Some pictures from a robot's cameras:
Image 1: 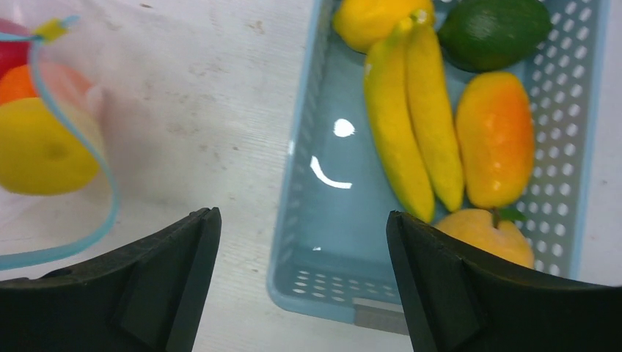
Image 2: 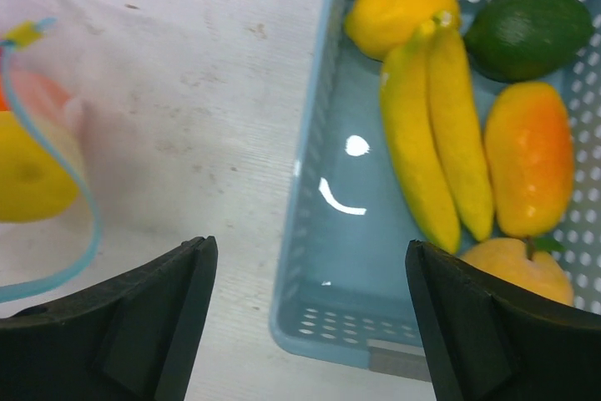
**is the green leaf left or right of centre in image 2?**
Right.

